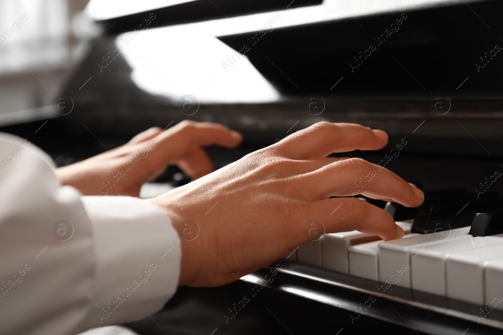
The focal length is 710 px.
Can you tell me whether the black piano key at (451, 213) or the piano key at (410, 250) is closer to the camera?
the piano key
Give me the depth of the shirt cuff.
17.9 inches
